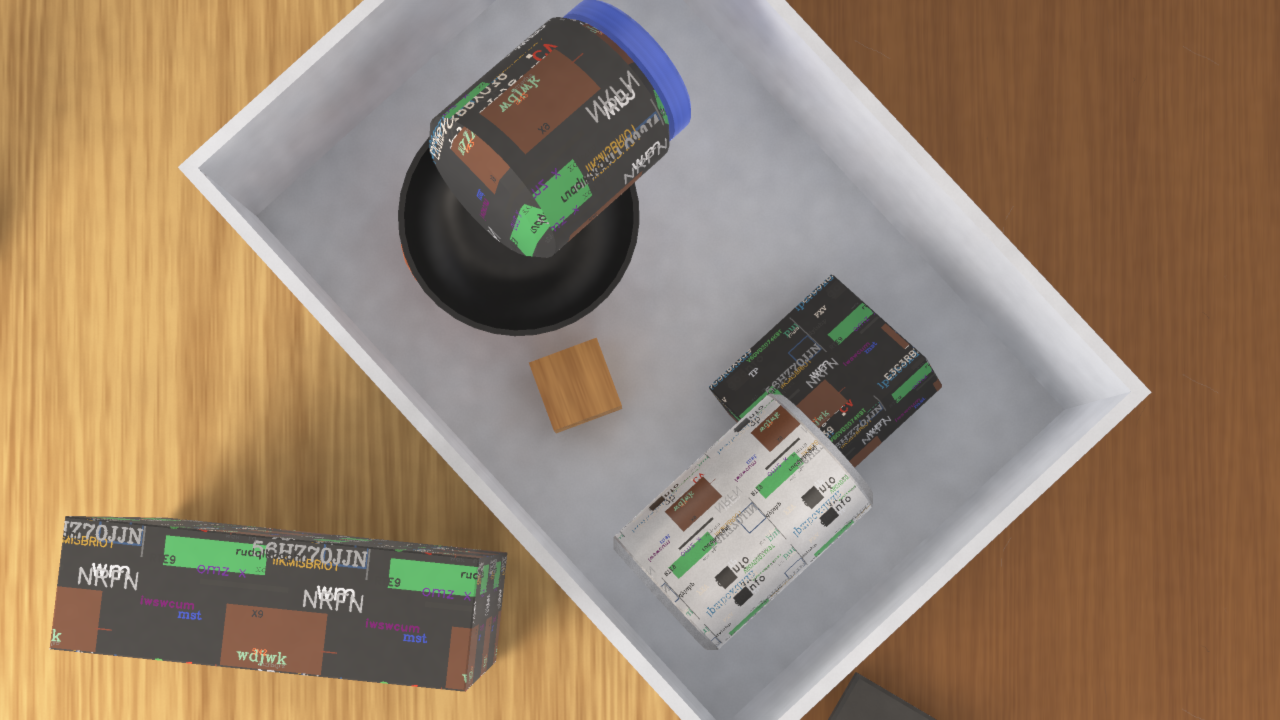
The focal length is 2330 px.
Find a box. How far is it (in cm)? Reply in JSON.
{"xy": [278, 600], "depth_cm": 100.8}
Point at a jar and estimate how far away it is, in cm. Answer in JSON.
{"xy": [560, 127], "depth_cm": 104.5}
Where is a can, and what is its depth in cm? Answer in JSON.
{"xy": [744, 521], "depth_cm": 109.0}
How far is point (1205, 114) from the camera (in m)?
1.254
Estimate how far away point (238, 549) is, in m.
1.010
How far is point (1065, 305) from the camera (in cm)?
107.3
